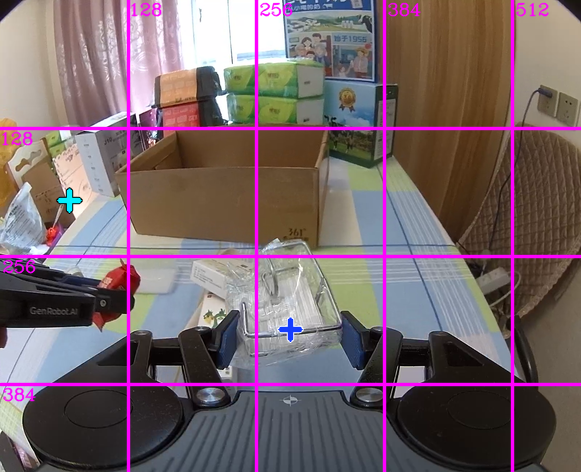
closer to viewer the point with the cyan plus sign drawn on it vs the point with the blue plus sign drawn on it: the point with the blue plus sign drawn on it
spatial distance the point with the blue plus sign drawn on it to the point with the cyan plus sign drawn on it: 1330 mm
